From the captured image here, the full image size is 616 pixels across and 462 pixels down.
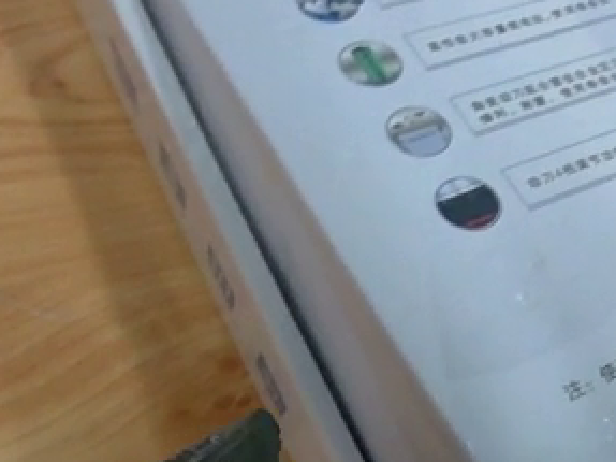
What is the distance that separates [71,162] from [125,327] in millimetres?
49

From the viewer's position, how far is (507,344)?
6.52 inches

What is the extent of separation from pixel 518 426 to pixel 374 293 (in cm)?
3.6

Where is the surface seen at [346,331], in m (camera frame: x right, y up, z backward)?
(0.008, -0.019, -0.181)

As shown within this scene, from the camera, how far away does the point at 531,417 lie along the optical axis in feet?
0.514

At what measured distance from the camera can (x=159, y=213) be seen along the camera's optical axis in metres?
0.282

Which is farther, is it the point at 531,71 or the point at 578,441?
the point at 531,71

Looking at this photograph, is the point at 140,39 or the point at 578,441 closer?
the point at 578,441

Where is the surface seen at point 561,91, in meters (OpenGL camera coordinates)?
(0.056, 0.032, -0.204)

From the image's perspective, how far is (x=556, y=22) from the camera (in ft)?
0.712

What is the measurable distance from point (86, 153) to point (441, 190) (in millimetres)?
130

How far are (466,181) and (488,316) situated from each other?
0.106 feet

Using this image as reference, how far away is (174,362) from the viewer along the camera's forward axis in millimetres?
268

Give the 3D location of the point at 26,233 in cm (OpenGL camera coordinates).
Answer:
(-7.2, -0.2, -27.5)

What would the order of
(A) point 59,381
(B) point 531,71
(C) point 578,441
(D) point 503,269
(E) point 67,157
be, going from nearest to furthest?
(C) point 578,441 < (D) point 503,269 < (B) point 531,71 < (A) point 59,381 < (E) point 67,157

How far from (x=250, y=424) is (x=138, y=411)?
0.129 meters

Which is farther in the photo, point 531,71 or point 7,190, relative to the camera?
point 7,190

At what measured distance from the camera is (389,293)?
0.172m

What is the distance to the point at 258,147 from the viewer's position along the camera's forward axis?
198 mm

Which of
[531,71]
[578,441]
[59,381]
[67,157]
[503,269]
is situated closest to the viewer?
[578,441]

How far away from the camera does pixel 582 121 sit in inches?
7.85

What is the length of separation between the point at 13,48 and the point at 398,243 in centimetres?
15.7

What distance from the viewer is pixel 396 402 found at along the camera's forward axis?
6.71 inches
